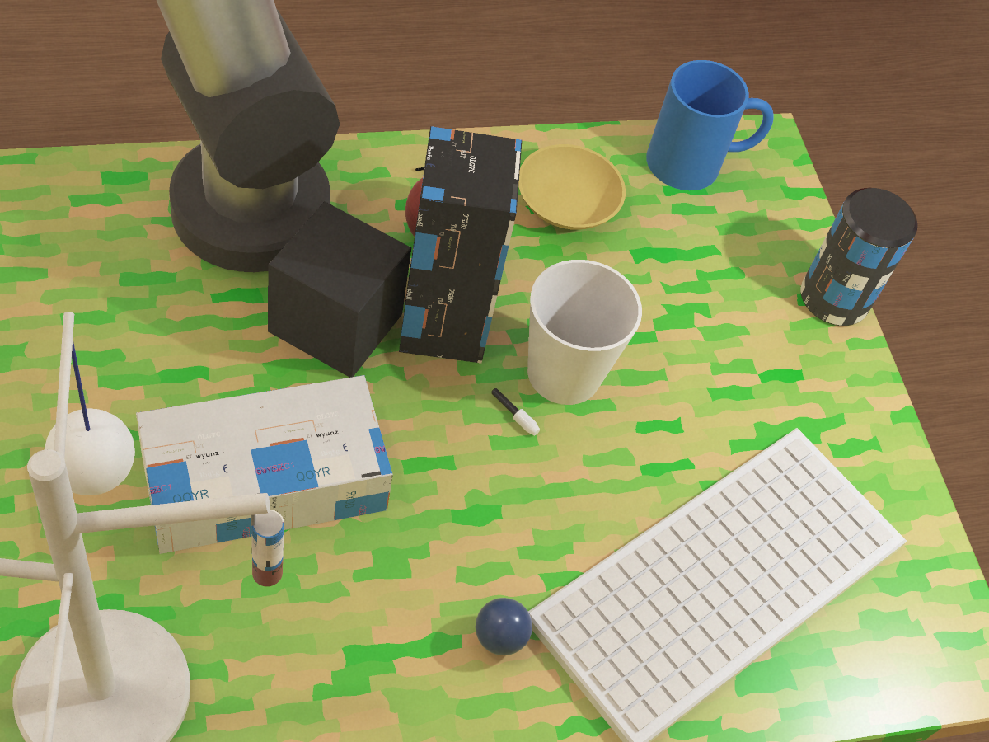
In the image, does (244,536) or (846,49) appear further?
(846,49)

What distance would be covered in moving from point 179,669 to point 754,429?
517mm

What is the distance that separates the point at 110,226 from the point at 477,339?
0.342m

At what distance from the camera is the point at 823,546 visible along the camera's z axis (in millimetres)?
1125

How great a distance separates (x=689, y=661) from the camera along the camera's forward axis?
1.052 metres

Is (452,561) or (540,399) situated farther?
(540,399)

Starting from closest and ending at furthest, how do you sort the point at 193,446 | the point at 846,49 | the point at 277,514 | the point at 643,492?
the point at 277,514
the point at 193,446
the point at 643,492
the point at 846,49

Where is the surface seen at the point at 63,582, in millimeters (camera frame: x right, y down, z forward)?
(-248, 122, 803)

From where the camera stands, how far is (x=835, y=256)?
3.979 feet

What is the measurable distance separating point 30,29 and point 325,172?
61.12 inches

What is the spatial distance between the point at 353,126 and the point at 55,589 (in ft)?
5.333

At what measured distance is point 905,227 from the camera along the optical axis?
3.887ft

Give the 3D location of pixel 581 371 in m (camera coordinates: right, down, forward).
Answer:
(0.070, 0.000, 1.126)

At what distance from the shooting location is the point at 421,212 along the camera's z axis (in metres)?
1.038

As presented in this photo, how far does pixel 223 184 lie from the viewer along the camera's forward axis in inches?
45.93

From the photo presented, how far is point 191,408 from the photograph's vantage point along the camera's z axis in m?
1.063

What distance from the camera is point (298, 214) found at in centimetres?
121.4
